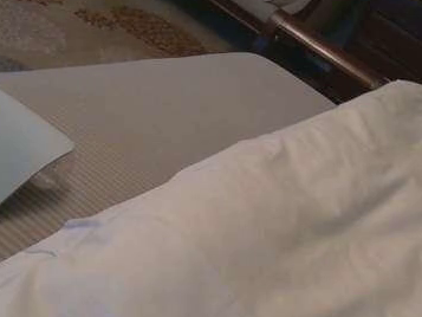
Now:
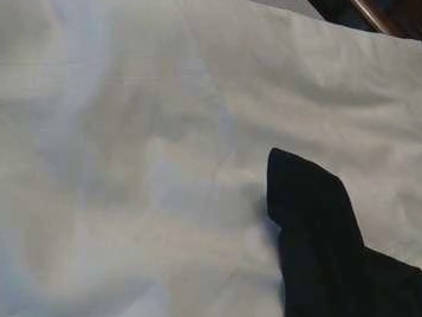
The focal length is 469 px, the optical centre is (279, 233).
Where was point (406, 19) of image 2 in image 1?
[369, 42]
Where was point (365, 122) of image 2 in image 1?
[386, 225]
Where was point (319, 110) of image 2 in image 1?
[342, 241]
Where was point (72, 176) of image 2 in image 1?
out of view
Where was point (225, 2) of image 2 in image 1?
[224, 186]
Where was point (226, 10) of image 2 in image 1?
[228, 196]
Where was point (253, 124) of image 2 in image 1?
out of view
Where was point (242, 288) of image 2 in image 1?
out of view
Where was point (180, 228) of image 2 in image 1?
out of view
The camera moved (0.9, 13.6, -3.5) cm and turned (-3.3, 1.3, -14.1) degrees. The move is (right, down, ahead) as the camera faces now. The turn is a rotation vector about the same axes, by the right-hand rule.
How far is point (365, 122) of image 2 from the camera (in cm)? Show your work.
Match in image 1: (386, 225)
Lens distortion: small
With the camera's turn undone = (386, 225) rotated by (3.3, -1.3, 14.1) degrees = (377, 223)
Disparity in y = 223 − 122 = 101 px
Pixels from centre = 223 − 233 = -10 px
Depth = (focal length × move down − pixels from centre × move ahead) / disparity = (469 × 13.6 − (-10) × (-3.5)) / 101 = (6378.4 − 35) / 101 = 6343.4 / 101 = 62.8 cm
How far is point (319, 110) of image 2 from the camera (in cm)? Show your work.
Match in image 1: (342, 241)
Lens distortion: small
With the camera's turn undone = (342, 241) rotated by (3.3, -1.3, 14.1) degrees = (331, 228)
Disparity in y = 228 − 110 = 118 px
Pixels from centre = 228 − 233 = -5 px
Depth = (focal length × move down − pixels from centre × move ahead) / disparity = (469 × 13.6 − (-5) × (-3.5)) / 118 = (6378.4 − 17.5) / 118 = 6360.9 / 118 = 53.9 cm
